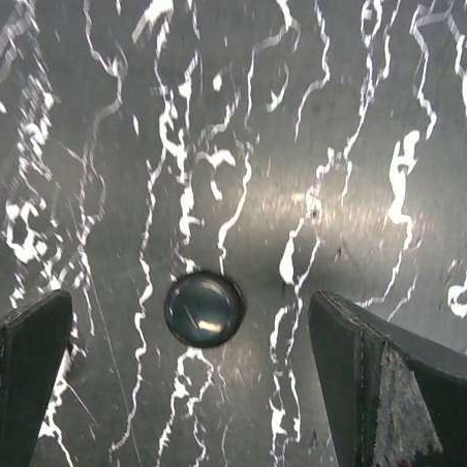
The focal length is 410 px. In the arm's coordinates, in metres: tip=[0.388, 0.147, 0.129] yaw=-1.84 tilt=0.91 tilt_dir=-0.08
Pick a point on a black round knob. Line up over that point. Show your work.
Black round knob: at (205, 304)
Going straight down, the gripper lands at: (232, 280)
Error right in the picture: about -0.016 m
Error up in the picture: about -0.014 m
Picture right, in the arm's axes = (cos(yaw), sin(yaw)) = (cos(-1.84), sin(-1.84)) = (-0.266, -0.964)
Picture up, in the arm's axes = (-sin(yaw), cos(yaw)) = (0.964, -0.266)
Move = error right * picture right + error up * picture up = -0.016 * (-0.266, -0.964) + (-0.014) * (0.964, -0.266) = (-0.009, 0.019) m
Goal = tip + move = (0.388, 0.147) + (-0.009, 0.019) = (0.379, 0.166) m
Length of the move = sqrt((-0.009)^2 + 0.019^2) = 0.021 m
Lined up to begin with (within 0.02 m)? 0.021 >= 0.02, so no
